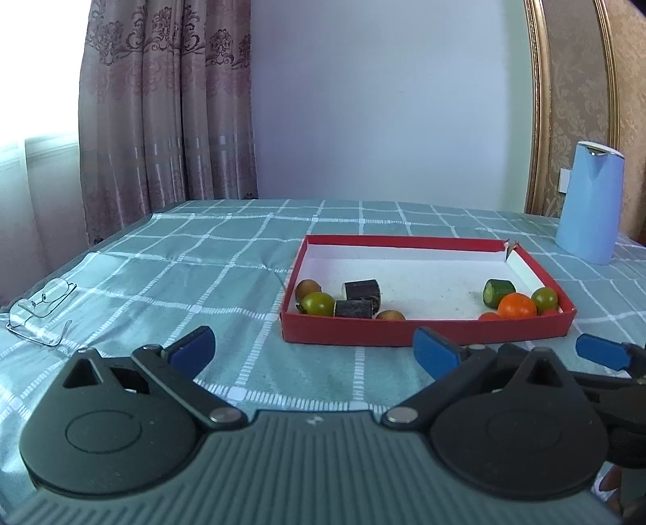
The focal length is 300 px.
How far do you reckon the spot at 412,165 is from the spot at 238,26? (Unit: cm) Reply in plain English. The spot at 238,26 lies at a distance from the spot at 412,165 of about 103.9 centimetres.
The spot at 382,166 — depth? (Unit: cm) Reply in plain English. Measured from the camera, the spot at 382,166 is 118.3 centimetres away.
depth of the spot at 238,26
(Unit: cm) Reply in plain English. From the viewpoint of this photo, the spot at 238,26 is 108.0 centimetres away.
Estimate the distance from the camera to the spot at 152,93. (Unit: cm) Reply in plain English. From the viewpoint of this photo, the spot at 152,93 is 75.0 centimetres away.
